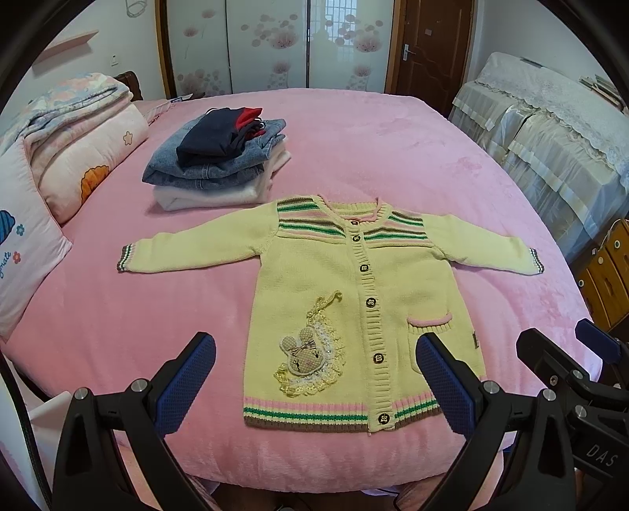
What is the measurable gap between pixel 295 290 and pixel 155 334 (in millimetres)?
207

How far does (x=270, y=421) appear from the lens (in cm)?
21.5

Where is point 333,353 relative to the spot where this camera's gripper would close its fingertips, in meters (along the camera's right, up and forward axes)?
(0.022, -0.064, 0.133)

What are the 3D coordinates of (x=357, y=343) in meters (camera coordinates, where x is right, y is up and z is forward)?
(0.052, -0.090, 0.271)

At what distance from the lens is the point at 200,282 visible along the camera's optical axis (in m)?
0.33

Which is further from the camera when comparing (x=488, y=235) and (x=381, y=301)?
(x=488, y=235)

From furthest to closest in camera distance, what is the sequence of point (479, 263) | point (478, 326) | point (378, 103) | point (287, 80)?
point (287, 80)
point (378, 103)
point (479, 263)
point (478, 326)

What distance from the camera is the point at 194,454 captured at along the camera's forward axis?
18.5 cm

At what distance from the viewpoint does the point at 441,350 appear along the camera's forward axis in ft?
0.28

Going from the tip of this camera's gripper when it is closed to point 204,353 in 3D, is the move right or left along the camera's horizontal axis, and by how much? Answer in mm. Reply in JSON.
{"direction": "left", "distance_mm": 48}

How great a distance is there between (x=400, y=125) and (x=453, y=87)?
2226mm

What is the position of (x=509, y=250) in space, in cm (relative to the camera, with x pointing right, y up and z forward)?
(39.7, 3.3, 37.1)

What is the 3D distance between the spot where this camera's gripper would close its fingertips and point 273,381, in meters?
0.15

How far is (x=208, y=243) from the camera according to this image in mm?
369

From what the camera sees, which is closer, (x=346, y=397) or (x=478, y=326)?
(x=346, y=397)

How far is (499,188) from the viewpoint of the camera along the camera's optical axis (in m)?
0.52

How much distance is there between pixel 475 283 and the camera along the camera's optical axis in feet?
1.10

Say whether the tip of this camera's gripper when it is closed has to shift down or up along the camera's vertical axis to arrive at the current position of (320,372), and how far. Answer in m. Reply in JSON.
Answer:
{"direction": "down", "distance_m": 0.083}

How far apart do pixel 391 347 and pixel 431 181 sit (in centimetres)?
43.6

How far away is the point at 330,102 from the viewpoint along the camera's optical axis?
95.6 centimetres

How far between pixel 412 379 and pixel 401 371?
18 mm

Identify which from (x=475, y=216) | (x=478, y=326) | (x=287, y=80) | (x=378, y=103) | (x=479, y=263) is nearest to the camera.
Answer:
(x=478, y=326)

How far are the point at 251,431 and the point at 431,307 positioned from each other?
0.27 meters

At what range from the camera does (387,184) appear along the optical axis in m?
0.49

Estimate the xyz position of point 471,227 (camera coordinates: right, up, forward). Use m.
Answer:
(0.319, 0.081, 0.408)

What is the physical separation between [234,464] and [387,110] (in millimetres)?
1264
